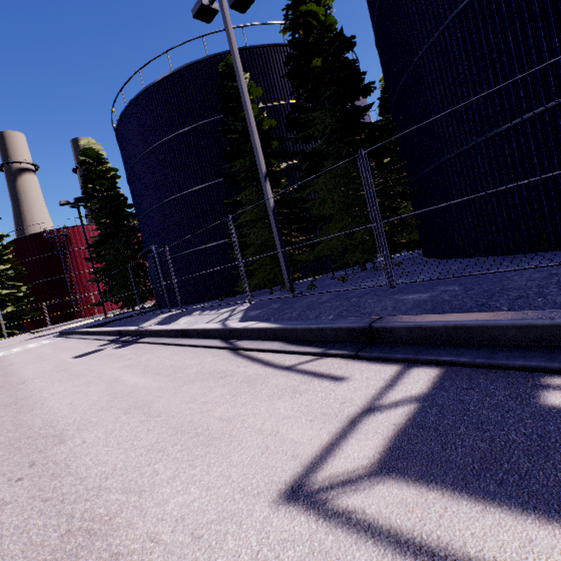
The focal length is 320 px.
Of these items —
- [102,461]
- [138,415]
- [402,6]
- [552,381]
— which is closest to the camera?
[552,381]

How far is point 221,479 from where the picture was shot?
6.71 ft

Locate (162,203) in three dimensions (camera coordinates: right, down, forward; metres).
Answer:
(-6.78, -4.40, 18.12)

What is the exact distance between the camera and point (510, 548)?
4.12 feet

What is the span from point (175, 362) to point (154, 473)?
3.39 meters

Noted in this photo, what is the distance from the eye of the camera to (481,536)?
1325 mm

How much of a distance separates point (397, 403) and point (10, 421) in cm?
505

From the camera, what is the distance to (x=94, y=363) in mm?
7306

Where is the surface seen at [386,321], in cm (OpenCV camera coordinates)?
(125, 48, 386)

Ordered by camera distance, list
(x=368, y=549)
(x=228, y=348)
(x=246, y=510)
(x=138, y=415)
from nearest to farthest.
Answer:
1. (x=368, y=549)
2. (x=246, y=510)
3. (x=138, y=415)
4. (x=228, y=348)

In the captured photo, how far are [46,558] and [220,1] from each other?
13068 millimetres

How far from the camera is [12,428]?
157 inches

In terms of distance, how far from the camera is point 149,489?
2.11 metres

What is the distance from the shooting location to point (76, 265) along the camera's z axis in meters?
41.3

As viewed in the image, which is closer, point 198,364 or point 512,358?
point 512,358

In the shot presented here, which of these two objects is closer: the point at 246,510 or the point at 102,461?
the point at 246,510

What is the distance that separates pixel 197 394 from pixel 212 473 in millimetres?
1646

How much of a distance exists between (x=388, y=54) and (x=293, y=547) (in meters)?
14.1

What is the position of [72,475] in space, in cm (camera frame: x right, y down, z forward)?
(-165, 154, 251)

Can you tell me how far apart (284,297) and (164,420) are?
684cm

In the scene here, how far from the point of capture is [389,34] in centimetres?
1082

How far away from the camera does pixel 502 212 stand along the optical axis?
8033mm

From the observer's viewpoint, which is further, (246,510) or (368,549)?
(246,510)
